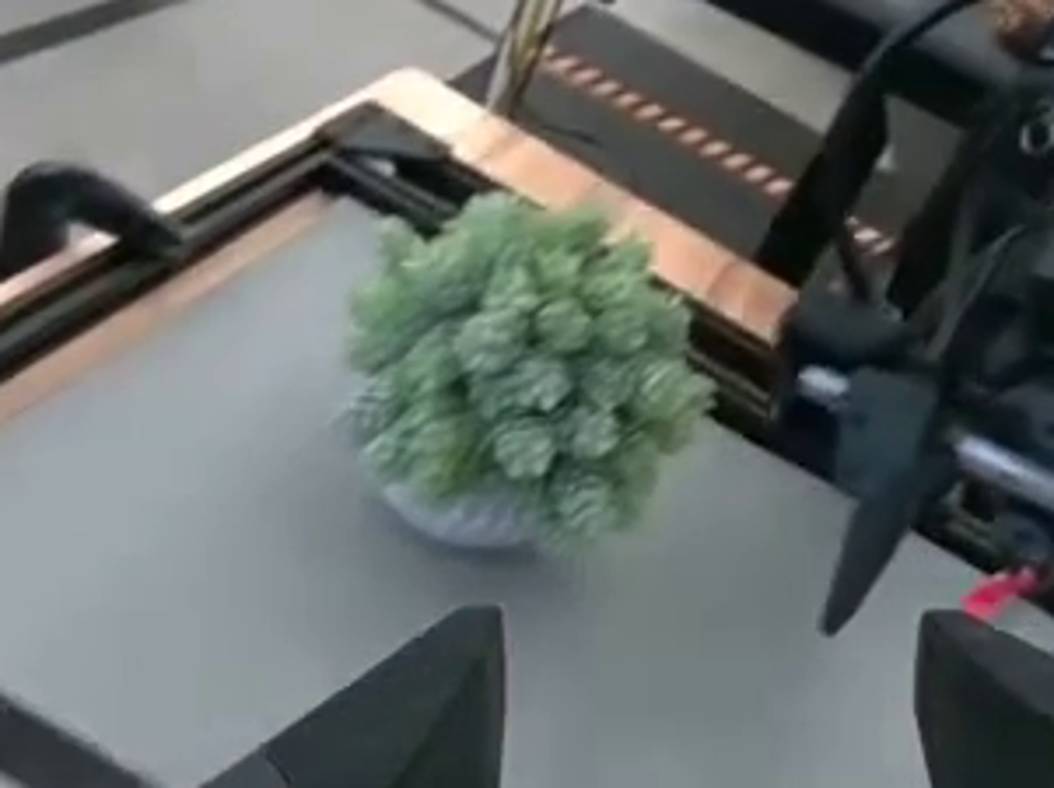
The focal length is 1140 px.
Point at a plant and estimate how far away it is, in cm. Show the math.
Position in the image: (537, 397)
Endpoints: (356, 302), (698, 419)
Apparent size = sqrt((698 - 356)^2 + (419 - 302)^2) = 361 px
True size ≈ 13.5 cm
Depth = focal length * true size / apparent size = 1140 * 13.5 / 361 = 42.6 cm
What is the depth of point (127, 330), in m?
0.50
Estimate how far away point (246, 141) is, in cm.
207.0
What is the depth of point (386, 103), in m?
0.72
